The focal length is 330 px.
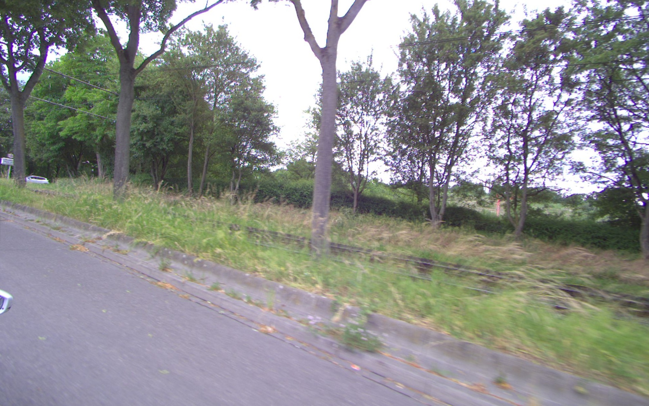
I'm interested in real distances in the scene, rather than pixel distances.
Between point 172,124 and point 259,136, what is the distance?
827 cm

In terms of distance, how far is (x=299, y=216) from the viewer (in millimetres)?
21545

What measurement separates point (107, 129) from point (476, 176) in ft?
103

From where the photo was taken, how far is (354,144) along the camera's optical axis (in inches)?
788

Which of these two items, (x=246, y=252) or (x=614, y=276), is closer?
(x=246, y=252)

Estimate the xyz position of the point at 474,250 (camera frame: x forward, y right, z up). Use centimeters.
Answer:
(1560, 692, -174)

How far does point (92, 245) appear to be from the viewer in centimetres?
747

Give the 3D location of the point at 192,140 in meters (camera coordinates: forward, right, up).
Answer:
(26.61, -10.66, 5.51)

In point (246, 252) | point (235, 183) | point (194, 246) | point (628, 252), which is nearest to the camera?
point (246, 252)

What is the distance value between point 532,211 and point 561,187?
2.37m

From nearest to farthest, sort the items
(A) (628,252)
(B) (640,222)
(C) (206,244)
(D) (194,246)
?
(C) (206,244) → (D) (194,246) → (A) (628,252) → (B) (640,222)

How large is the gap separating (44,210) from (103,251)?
5.45m

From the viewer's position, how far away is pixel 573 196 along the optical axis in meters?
18.2

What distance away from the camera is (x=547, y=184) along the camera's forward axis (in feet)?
66.0

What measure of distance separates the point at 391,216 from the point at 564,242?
9240 mm

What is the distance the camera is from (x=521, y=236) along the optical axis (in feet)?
54.7

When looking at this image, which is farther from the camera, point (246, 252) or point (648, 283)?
point (648, 283)

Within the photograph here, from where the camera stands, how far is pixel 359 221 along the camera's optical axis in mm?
20374

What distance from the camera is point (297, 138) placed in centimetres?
3149

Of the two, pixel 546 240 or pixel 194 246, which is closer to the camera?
pixel 194 246

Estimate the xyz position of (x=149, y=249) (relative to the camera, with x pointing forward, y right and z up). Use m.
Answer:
(6.84, -3.61, -0.74)

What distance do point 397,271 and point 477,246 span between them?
41.3 feet

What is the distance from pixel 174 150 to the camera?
96.5 ft
